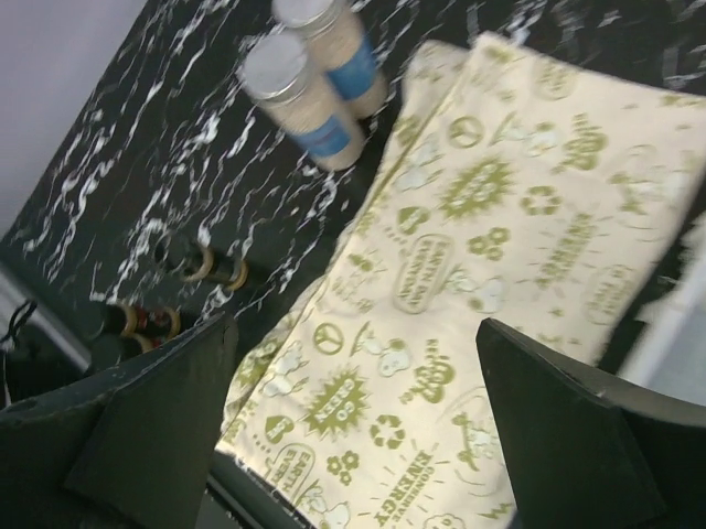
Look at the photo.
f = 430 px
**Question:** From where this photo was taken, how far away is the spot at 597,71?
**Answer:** Close to 401 millimeters.

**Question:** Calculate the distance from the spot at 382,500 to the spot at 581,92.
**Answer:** They're about 396 millimeters apart.

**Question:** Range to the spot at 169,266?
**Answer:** I'd say 389 millimeters.

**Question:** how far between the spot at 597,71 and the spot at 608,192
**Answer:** It's about 134 millimeters.

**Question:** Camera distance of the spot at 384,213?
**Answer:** It's roughly 399 millimeters from the lens.

